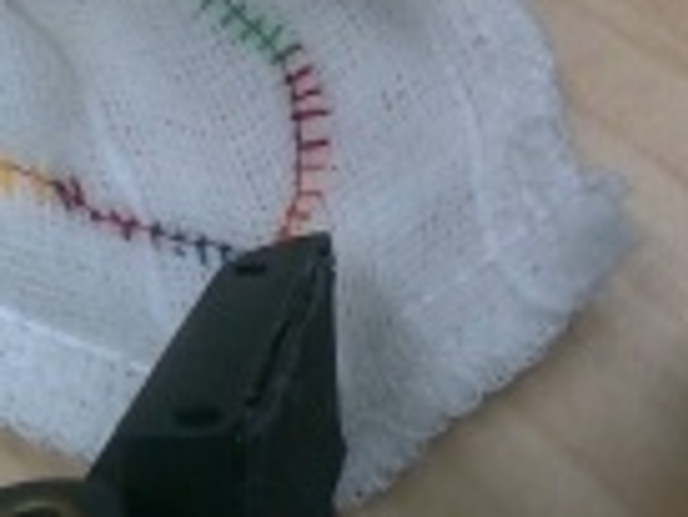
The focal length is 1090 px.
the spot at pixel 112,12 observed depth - 4 inches.
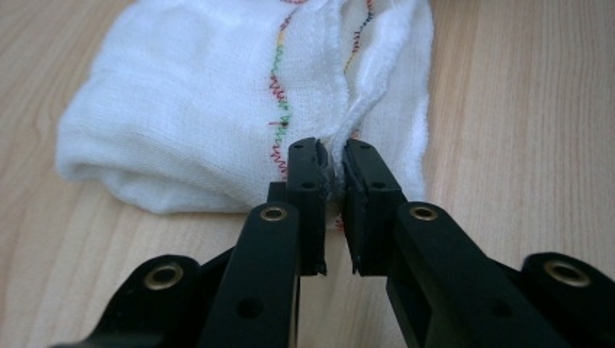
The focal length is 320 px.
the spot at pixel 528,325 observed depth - 2 inches.
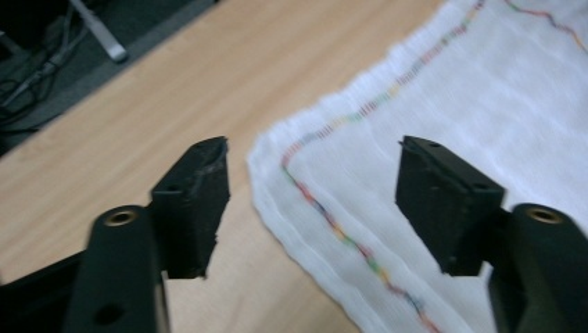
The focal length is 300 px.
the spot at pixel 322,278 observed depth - 7 inches.
